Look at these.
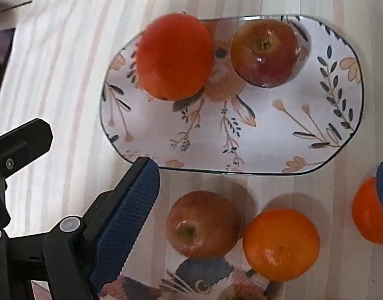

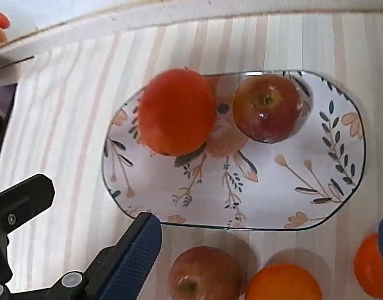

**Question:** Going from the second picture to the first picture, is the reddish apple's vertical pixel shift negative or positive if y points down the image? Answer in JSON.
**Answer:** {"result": "negative"}

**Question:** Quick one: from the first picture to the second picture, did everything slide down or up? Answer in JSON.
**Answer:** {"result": "down"}

